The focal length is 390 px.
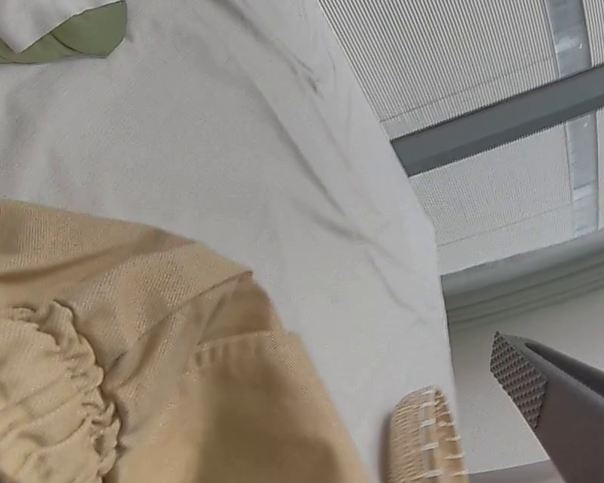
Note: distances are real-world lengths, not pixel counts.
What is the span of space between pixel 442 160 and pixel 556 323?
1.166 metres

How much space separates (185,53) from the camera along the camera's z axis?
34.0cm

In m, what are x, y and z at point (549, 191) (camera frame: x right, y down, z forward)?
(1.044, -0.168, 1.471)

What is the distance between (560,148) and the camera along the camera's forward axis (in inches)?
51.66

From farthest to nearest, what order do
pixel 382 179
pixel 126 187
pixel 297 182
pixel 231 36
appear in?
pixel 382 179 → pixel 297 182 → pixel 231 36 → pixel 126 187

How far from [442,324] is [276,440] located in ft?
4.106

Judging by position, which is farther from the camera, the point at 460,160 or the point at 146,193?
the point at 460,160

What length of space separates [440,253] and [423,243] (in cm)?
53.9

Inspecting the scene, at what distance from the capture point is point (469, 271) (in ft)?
5.868

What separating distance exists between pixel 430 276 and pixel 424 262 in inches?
2.48

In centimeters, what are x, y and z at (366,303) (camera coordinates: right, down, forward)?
(10.3, 10.1, 62.8)

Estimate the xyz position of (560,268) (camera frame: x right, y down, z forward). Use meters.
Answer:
(1.193, 0.172, 1.635)

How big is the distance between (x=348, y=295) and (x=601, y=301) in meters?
1.899

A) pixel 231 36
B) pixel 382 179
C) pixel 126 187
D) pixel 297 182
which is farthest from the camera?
pixel 382 179

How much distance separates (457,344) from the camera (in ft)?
6.559

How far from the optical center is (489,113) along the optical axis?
1307mm

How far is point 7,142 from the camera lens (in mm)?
179

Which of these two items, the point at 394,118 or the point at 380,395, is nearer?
the point at 380,395

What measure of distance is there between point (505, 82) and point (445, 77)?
0.232 metres

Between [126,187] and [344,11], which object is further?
[344,11]

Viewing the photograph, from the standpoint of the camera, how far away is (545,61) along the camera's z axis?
1145 mm

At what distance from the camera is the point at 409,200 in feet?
4.241

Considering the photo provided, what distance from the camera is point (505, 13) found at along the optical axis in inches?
40.59
